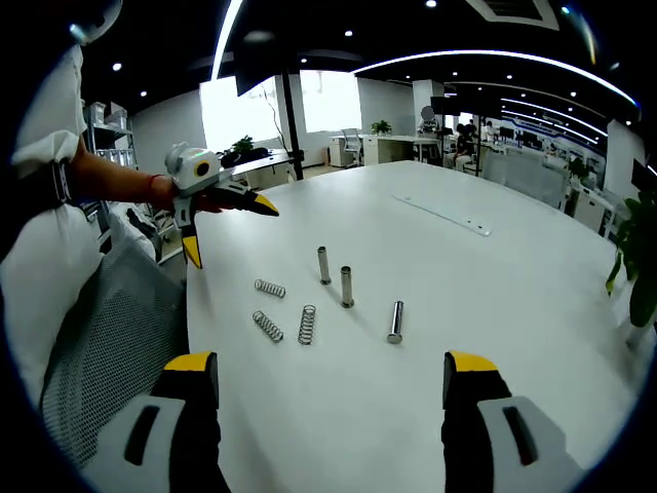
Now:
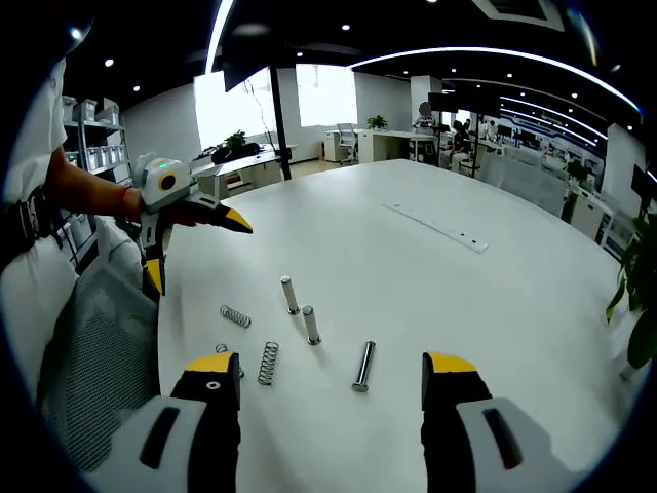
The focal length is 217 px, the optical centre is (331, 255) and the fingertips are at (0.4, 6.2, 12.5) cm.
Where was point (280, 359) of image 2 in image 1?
[318, 321]
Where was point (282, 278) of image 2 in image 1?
[319, 247]
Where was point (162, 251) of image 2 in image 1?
[196, 231]
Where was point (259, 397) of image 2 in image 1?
[300, 355]
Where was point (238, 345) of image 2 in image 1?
[275, 311]
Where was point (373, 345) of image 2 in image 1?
[402, 304]
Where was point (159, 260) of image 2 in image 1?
[195, 237]
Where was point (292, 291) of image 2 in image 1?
[325, 262]
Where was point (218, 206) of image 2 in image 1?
[246, 192]
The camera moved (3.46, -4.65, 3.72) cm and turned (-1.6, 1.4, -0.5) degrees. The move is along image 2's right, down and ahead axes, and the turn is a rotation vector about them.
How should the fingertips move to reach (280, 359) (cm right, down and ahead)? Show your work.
In image 1: (318, 321)
Lens distortion: too large to triangulate
Estimated depth ~ 22.5 cm
Right of the camera ~ -5.9 cm
Down from the camera ~ 12.1 cm
Offset = (right, down, depth) - fingertips = (-5.9, 12.1, 22.5) - (0.4, 6.2, 12.5) = (-6.3, 5.9, 10.0) cm
Would closing now pinch that exact spot? no
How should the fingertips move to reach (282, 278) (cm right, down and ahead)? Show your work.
In image 1: (319, 247)
Lens distortion: small
Without the rotation = (319, 247) rotated by (1.6, -1.4, 0.5) degrees = (314, 241)
Disparity in y = 241 - 278 = -37 px
Pixels from centre = 241 - 255 = -14 px
Depth = (focal length * move down - pixels from centre * move ahead) / disparity = (217 * (-4.65) - (-14) * 3.72) / (-37) = (-1009.05 - (-52.08)) / (-37) = -956.97 / (-37) = 25.9 cm
Right of the camera ~ -6.0 cm
Down from the camera ~ 2.9 cm
Offset = (right, down, depth) - fingertips = (-6.0, 2.9, 25.9) - (0.4, 6.2, 12.5) = (-6.4, -3.3, 13.4) cm
Would closing now pinch that exact spot? no
